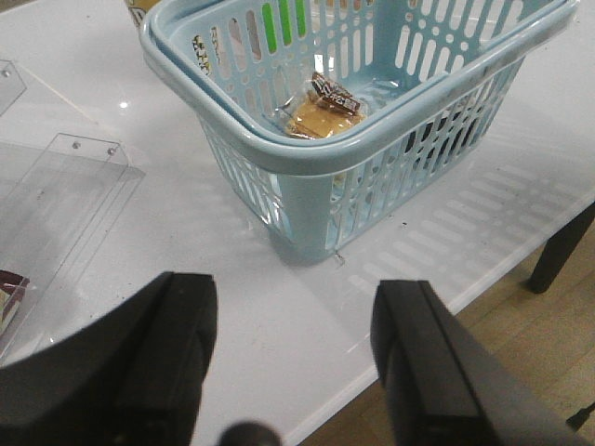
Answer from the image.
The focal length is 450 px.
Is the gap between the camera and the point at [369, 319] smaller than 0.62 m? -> yes
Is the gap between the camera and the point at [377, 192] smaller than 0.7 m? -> yes
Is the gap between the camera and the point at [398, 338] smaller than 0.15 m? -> yes
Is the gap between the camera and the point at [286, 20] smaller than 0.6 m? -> yes
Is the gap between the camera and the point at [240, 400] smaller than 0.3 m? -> no
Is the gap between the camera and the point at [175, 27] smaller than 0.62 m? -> yes
